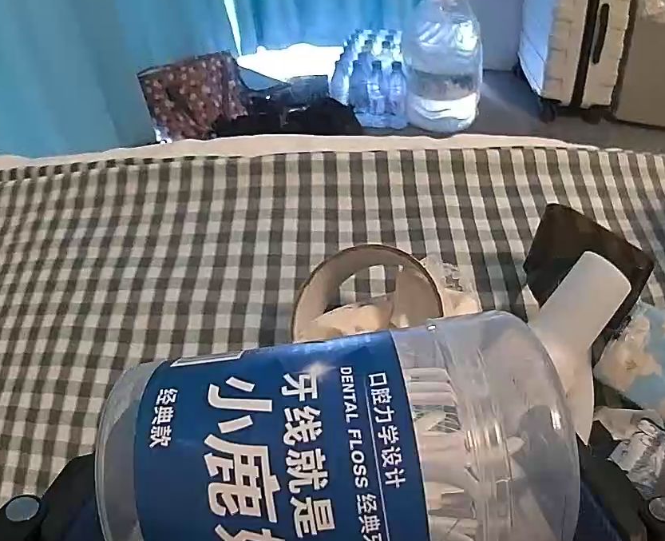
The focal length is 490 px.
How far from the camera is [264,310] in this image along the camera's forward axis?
1.001 feet

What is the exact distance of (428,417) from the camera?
0.08 metres

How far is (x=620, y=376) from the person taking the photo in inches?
8.86

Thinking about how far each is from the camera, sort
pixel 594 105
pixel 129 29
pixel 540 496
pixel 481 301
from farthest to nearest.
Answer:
pixel 594 105 > pixel 129 29 > pixel 481 301 > pixel 540 496

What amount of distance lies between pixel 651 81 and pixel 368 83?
985mm

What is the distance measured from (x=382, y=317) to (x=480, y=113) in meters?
1.50

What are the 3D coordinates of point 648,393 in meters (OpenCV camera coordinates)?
(0.163, 0.064, 0.210)

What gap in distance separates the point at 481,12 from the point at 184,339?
5.958 feet

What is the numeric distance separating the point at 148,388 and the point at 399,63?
58.47 inches

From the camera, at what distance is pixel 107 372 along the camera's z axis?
28.1 centimetres

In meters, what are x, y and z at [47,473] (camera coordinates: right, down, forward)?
(-0.169, 0.119, 0.236)

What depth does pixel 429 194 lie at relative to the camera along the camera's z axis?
0.35 meters

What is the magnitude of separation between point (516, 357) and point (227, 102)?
1.56 metres

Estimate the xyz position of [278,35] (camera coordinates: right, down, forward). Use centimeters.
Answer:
(-22.8, -96.7, 185.7)

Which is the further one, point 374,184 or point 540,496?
point 374,184

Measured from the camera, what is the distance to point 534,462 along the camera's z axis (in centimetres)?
7.8

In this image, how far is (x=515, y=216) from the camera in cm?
33.4

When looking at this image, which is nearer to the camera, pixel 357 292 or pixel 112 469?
pixel 112 469

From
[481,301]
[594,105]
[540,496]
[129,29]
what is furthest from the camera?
[594,105]

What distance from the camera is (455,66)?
1292mm

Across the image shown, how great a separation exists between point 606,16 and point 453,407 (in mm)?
1611

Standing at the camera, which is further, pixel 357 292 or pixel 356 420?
pixel 357 292

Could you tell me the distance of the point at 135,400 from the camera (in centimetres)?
8.9
